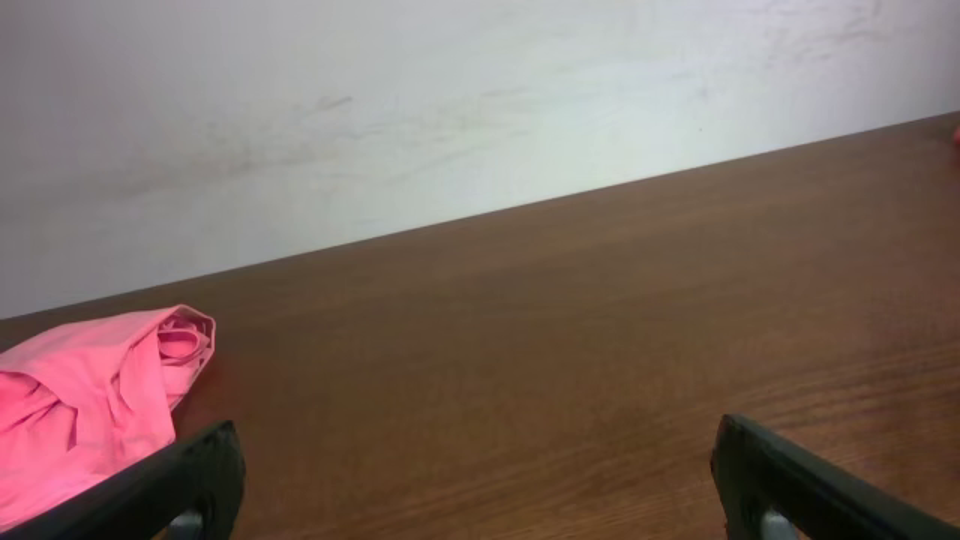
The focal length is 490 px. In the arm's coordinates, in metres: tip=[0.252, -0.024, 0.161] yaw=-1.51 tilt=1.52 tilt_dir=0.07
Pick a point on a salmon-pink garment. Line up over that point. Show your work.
Salmon-pink garment: pixel (98, 377)
Where the gripper would land: below the picture
Offset right in the picture ≈ -0.303 m
Offset up in the picture ≈ 0.205 m
Picture right, in the arm's axes = (cos(yaw), sin(yaw)) = (cos(-1.51), sin(-1.51)) = (0.061, -0.998)
Picture up, in the arm's axes = (-sin(yaw), cos(yaw)) = (0.998, 0.061)
Move = offset right × picture right + offset up × picture up = -0.303 × (0.061, -0.998) + 0.205 × (0.998, 0.061) = (0.186, 0.315) m
New position = tip + move = (0.252, -0.024) + (0.186, 0.315) = (0.438, 0.291) m
Length of the move = √(0.186² + 0.315²) = 0.366 m
Already lined up (within 0.02 m)? 0.366 ≥ 0.02, so no
